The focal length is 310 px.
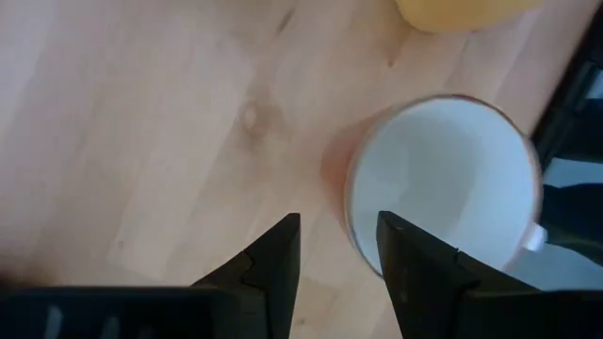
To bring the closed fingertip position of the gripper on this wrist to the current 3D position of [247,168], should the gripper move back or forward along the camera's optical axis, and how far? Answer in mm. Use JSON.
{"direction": "forward", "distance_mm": 136}

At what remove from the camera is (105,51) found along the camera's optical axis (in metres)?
0.221

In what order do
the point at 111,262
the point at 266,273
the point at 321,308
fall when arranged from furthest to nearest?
the point at 321,308 → the point at 111,262 → the point at 266,273

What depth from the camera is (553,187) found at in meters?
0.287

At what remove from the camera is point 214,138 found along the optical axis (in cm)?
23.9

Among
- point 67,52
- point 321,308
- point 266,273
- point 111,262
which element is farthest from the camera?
point 321,308

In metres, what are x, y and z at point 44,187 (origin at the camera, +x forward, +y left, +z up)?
(0.229, 0.197, -0.012)

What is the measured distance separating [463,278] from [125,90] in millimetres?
248

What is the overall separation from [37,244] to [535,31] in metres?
0.447

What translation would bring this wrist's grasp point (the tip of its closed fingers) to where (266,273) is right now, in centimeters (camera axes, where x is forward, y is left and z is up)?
(-4.6, 1.8, -0.2)

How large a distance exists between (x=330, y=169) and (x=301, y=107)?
5.6 centimetres

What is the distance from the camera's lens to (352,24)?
0.789 ft

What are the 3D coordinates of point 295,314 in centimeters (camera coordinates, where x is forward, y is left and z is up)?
(26.9, 0.8, -12.6)

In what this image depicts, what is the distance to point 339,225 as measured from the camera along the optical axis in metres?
0.263

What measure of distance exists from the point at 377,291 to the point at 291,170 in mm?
136

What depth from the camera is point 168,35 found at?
224 mm

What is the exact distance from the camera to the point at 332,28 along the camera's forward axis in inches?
9.40

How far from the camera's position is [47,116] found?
22.2 centimetres

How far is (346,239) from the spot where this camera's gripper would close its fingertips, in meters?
0.163

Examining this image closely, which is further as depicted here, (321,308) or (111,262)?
(321,308)

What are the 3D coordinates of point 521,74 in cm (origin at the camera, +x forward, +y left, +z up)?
(26.6, -19.1, 8.6)

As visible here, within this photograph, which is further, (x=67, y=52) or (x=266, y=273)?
(x=67, y=52)

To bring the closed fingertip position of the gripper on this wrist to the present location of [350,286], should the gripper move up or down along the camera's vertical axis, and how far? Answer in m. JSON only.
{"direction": "down", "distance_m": 0.083}

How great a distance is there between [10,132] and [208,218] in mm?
155

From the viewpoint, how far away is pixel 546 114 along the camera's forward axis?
0.901 feet

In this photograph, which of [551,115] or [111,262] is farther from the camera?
[551,115]

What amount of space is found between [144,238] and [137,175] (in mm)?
51
